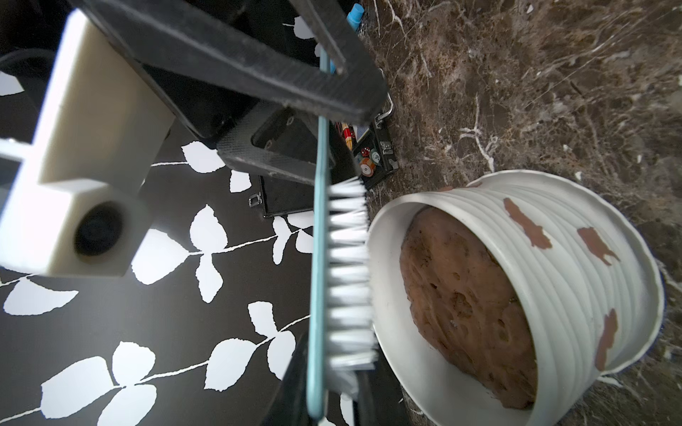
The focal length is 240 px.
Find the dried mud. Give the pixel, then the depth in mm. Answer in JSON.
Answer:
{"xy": [526, 224], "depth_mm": 174}

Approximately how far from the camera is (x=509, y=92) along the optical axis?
29.0cm

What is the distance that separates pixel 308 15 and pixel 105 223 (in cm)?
10.9

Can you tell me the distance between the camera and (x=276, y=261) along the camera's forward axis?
585 mm

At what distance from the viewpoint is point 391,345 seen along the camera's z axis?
290mm

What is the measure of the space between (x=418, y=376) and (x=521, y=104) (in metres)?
0.32

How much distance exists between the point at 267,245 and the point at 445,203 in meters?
0.48

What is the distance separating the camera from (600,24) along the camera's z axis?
8.58 inches

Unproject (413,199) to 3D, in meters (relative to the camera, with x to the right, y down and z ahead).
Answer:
(0.070, -0.006, 0.215)

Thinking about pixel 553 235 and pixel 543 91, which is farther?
pixel 543 91

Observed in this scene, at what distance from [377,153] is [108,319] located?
0.59 metres

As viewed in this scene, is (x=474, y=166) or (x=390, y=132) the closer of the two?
(x=474, y=166)

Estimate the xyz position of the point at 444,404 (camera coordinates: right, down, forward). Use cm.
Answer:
(10.7, 18.1, 23.4)

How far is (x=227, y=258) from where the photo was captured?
0.55m

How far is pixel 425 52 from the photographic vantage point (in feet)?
1.30

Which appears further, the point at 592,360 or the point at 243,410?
the point at 243,410

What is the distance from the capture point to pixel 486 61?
311 mm

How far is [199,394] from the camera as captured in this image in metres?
0.46

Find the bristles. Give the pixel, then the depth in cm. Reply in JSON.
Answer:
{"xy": [348, 273], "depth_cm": 7.7}
